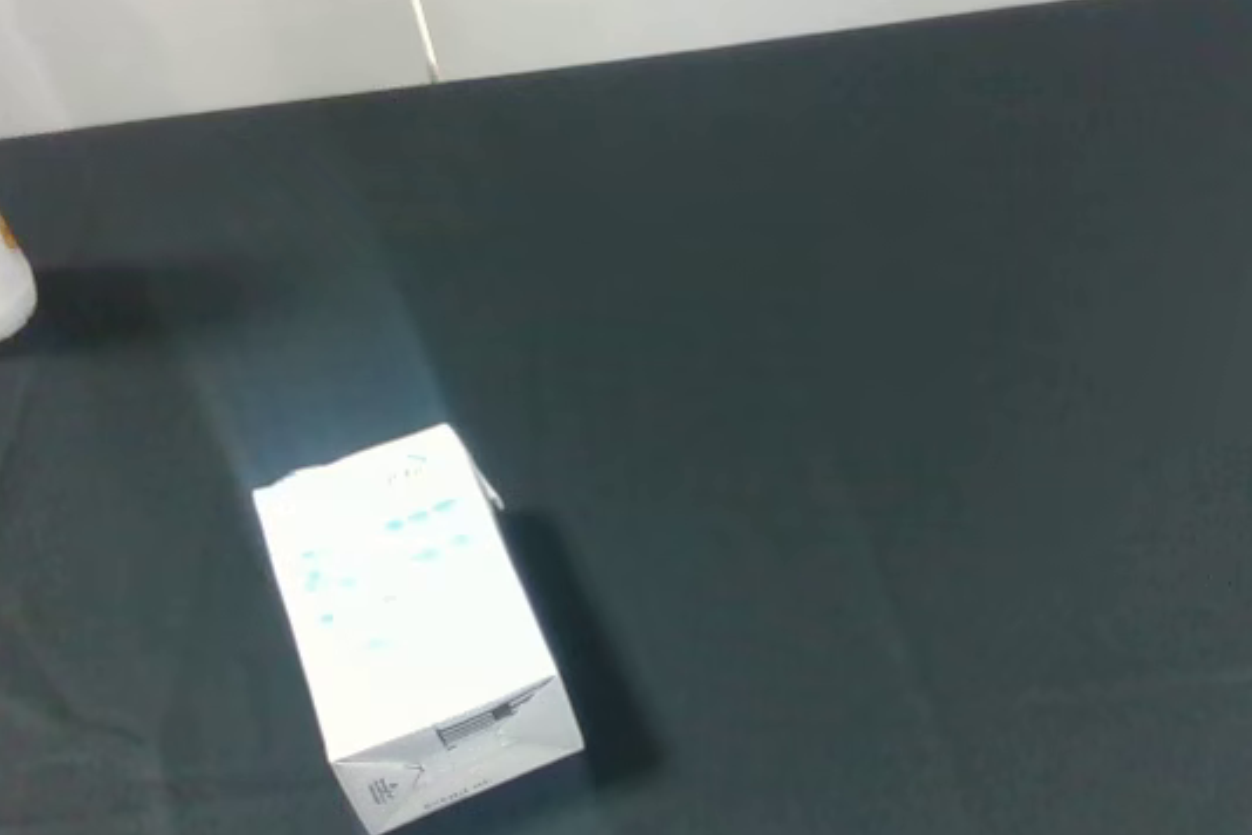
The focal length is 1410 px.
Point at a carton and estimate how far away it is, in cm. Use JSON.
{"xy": [413, 629], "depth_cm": 38.1}
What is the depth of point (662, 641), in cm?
44.4
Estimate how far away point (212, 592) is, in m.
0.469
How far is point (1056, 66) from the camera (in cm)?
61.5
